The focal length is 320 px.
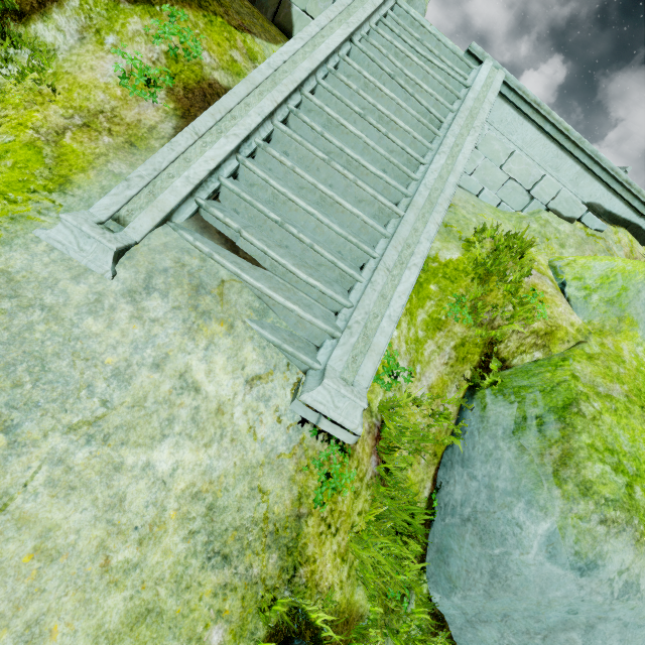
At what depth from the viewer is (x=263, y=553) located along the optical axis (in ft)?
8.76

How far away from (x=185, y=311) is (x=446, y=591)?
4.57 m

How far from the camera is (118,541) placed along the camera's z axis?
2156mm

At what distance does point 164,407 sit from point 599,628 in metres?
4.79

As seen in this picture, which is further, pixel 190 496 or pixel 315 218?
pixel 315 218

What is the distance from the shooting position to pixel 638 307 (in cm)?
533

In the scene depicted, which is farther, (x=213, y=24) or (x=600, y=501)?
(x=213, y=24)

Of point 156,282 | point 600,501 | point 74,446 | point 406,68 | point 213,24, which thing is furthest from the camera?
point 406,68

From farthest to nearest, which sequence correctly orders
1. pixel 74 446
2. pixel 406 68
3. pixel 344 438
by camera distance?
pixel 406 68
pixel 344 438
pixel 74 446

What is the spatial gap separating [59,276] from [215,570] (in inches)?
101

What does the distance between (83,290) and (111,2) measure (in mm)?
3294

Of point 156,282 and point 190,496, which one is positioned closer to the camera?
point 190,496

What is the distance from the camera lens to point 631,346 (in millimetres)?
5113

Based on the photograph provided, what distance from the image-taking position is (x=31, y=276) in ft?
7.98

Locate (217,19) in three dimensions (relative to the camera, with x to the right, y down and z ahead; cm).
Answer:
(-139, -400, 426)

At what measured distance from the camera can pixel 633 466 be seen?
3.68 meters

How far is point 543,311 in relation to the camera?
493 centimetres

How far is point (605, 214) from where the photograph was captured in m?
7.23

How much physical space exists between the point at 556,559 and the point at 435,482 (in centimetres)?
149

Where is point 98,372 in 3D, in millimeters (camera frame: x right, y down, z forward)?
(-1660, 369, 2387)

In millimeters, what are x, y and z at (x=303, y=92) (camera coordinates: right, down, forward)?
(-253, -3121, 4371)

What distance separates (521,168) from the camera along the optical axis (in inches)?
264

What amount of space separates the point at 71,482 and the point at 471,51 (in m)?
8.76
